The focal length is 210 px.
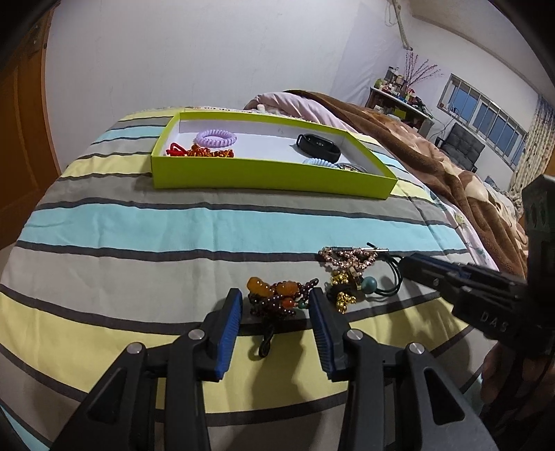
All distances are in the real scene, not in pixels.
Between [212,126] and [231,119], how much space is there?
3.0 centimetres

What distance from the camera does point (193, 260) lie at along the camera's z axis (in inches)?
5.42

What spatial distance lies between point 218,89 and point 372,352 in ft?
4.672

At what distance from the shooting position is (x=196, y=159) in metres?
0.163

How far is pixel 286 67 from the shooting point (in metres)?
1.157

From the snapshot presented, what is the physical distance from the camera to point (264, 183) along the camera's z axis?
19.9cm

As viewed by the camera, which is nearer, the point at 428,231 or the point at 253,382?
the point at 253,382

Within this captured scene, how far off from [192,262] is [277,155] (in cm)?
18.5

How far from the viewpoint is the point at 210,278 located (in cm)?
13.2

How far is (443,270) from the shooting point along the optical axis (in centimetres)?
12.0

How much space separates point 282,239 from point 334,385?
0.113 m

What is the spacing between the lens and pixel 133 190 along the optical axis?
16.7 cm

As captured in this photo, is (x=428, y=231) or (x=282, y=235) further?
(x=428, y=231)

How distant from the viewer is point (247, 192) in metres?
0.197

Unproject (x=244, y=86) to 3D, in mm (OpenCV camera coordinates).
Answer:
(-196, -990, 1122)

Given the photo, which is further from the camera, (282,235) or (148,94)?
(148,94)

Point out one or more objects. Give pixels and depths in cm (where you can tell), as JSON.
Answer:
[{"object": "lime-green box", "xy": [271, 175], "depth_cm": 19.3}, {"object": "dark beaded bracelet", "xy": [278, 298]}, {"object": "gold rhinestone hair clip", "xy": [348, 257], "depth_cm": 16.2}, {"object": "striped bed cover", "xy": [139, 221], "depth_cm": 14.6}]

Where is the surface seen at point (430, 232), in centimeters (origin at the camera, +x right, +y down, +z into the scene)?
(21.3, -0.9, 23.4)
